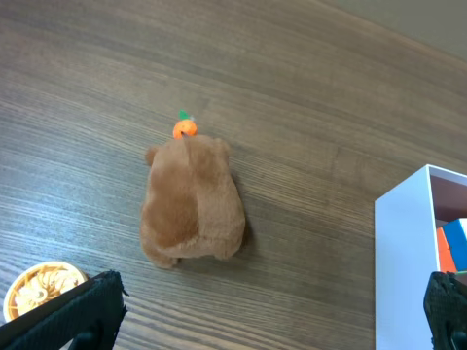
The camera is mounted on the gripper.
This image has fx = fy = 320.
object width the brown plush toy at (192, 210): 6.7 cm
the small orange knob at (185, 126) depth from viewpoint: 28.5 cm
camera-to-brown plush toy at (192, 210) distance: 21.7 cm
